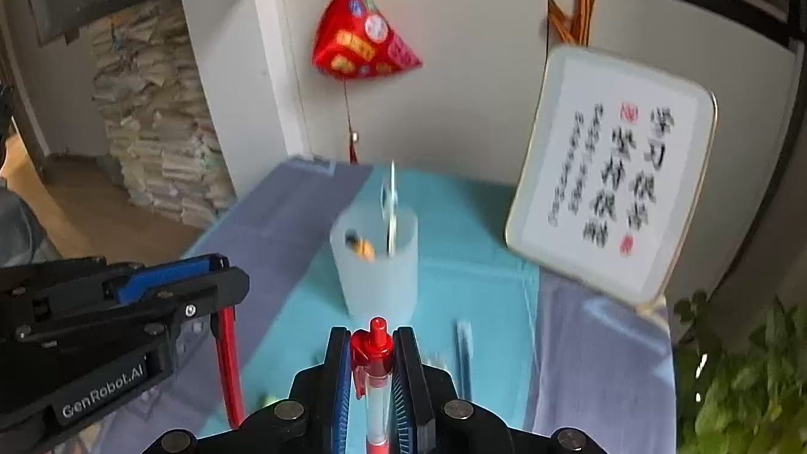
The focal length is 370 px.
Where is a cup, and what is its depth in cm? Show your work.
Location: (381, 286)
Opposite edges: (336, 266), (417, 266)
Span in the image = 417 - 336 = 81 px
Real span: about 6.7 cm
Depth = focal length * real span / span in the image = 370 * 6.7 / 81 = 30.6 cm
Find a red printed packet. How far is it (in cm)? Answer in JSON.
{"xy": [354, 46], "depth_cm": 53.4}
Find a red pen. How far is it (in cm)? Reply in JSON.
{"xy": [371, 348], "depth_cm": 11.2}
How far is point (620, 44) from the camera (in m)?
0.445
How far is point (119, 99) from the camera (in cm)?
112.9
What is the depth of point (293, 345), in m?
0.337
